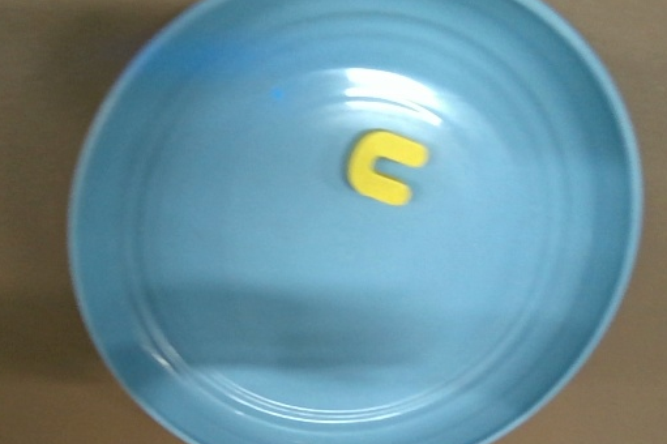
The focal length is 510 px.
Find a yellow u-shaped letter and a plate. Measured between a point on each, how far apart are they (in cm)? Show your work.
Yellow u-shaped letter: at (377, 145), depth ≈ 16.9 cm
Plate: at (354, 223), depth ≈ 19.0 cm
Gap across the image ≈ 2.4 cm
Depth gap = 19.0 − 16.9 = 2.1 cm
Straight-line distance = √(gap across the image² + depth gap²) = √(2.4² + 2.1²) = 3.2 cm
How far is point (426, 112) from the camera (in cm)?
17.2
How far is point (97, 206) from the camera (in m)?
0.167
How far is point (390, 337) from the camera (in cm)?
21.3
